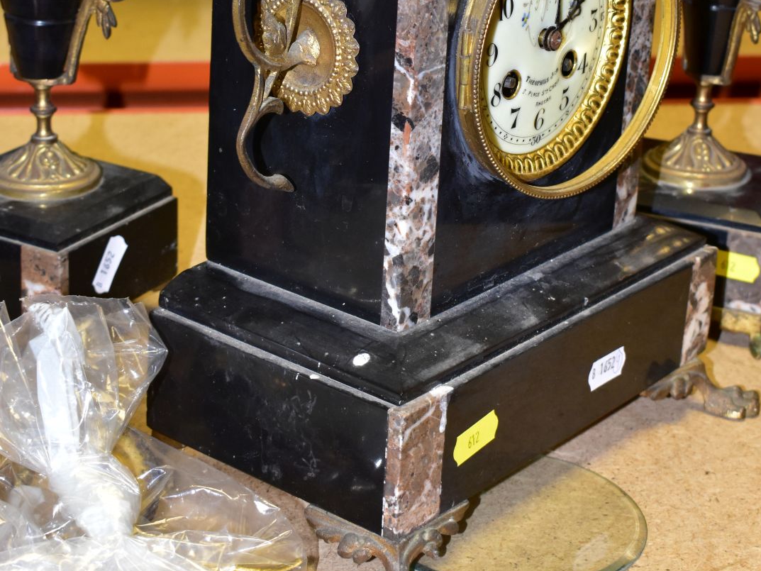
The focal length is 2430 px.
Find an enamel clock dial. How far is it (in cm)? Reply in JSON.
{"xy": [549, 40], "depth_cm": 101.4}
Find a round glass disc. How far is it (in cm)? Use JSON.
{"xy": [541, 535], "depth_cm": 102.4}
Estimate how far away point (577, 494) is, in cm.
105.6
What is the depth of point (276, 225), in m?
1.010
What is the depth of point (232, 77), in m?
1.010
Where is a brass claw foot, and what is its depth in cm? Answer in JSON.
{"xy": [394, 564], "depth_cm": 96.0}
